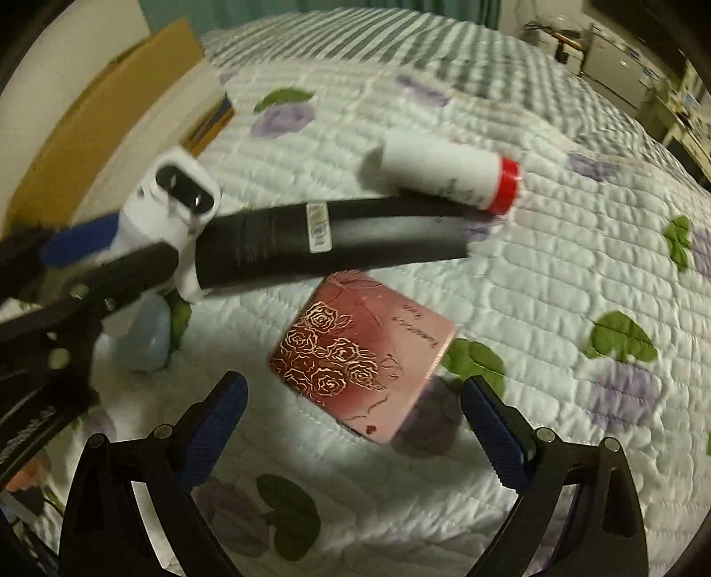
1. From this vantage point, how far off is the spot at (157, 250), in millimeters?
87 mm
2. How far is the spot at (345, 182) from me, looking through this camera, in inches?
6.1 in
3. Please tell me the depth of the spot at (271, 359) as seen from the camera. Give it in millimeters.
131 mm
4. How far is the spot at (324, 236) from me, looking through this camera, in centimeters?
12.9 cm
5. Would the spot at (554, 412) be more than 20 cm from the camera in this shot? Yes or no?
no
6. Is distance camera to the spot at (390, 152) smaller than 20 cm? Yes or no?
yes
